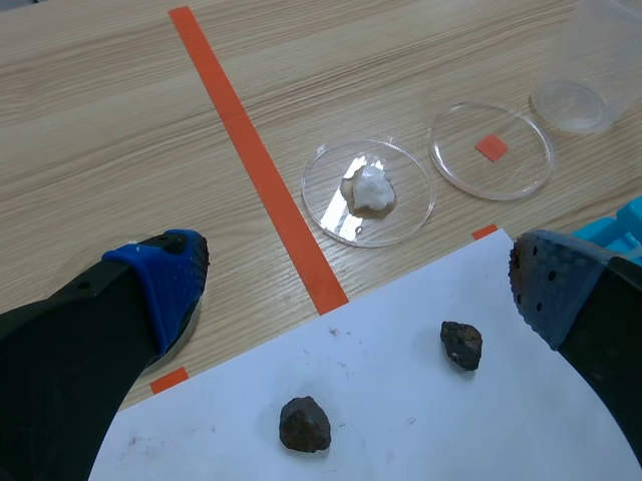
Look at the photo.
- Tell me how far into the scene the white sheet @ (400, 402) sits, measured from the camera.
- The white sheet @ (400, 402) sits about 21.7 cm away.
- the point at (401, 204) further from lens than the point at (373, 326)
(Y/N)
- Y.
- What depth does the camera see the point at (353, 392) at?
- 21.9 cm or so.
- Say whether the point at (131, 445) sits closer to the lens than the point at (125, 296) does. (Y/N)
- N.
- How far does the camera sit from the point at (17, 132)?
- The camera is 29.8 cm from the point at (17, 132).
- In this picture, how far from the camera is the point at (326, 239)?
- Looks like 26.2 cm.
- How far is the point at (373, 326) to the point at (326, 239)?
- ~6.5 cm
